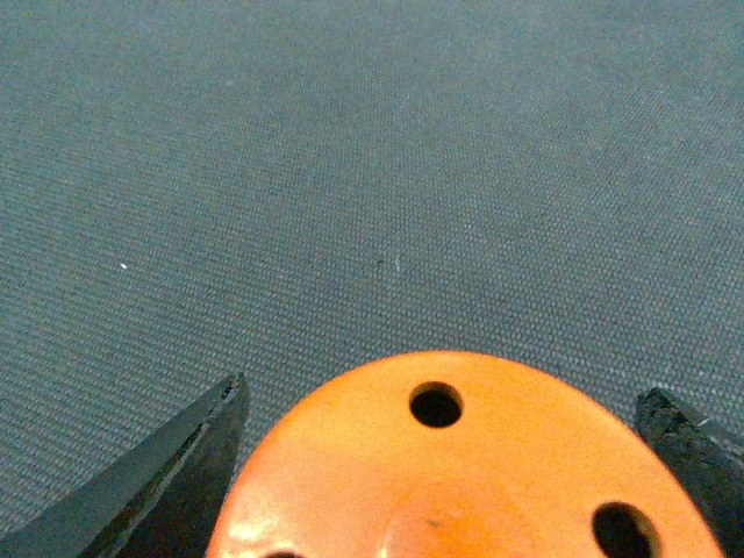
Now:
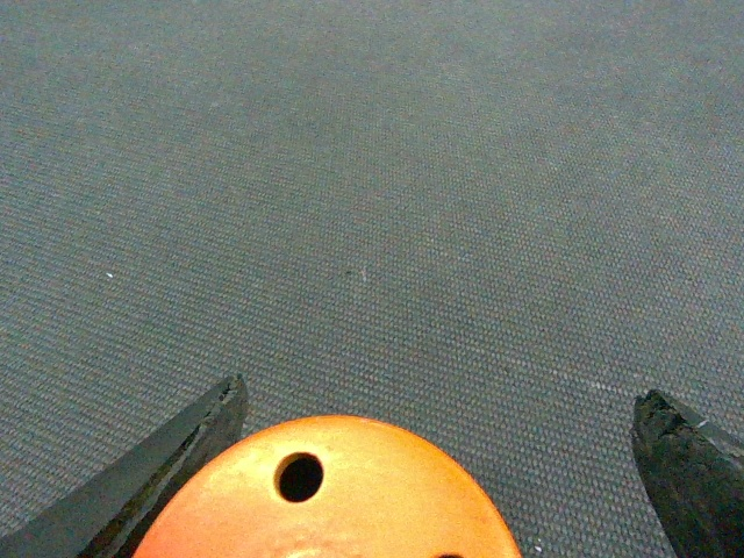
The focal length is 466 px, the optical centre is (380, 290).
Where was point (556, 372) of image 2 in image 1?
[612, 370]
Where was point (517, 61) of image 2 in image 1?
[551, 33]
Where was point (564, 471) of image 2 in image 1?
hidden
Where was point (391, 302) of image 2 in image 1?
[428, 294]
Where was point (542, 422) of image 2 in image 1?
hidden
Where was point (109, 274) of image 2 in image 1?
[123, 265]
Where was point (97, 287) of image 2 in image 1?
[110, 279]
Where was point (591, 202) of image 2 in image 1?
[640, 184]
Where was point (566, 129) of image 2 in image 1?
[608, 106]
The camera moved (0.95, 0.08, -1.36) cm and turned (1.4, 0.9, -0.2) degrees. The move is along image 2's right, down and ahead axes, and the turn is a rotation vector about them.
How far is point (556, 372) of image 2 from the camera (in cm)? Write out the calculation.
Match in image 1: (612, 370)
Lens distortion: small
With the camera's turn undone = (612, 370) rotated by (-1.4, -0.9, 0.2) degrees = (604, 382)
Disparity in x = 604 - 556 = 48 px
Pixels from centre = 604 - 380 = 224 px
Depth = (focal length · move right - pixels from centre · move ahead) / disparity = (466 · 0.95 - 224 · (-1.36)) / 48 = (442.7 - (-304.64)) / 48 = 747.34 / 48 = 15.6 cm
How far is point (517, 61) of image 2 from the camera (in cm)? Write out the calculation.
Match in image 1: (551, 33)
Lens distortion: small
With the camera's turn undone = (551, 33) rotated by (-1.4, -0.9, 0.2) degrees = (541, 50)
Disparity in x = 541 - 517 = 24 px
Pixels from centre = 541 - 380 = 161 px
Depth = (focal length · move right - pixels from centre · move ahead) / disparity = (466 · 0.95 - 161 · (-1.36)) / 24 = (442.7 - (-218.96)) / 24 = 661.66 / 24 = 27.6 cm
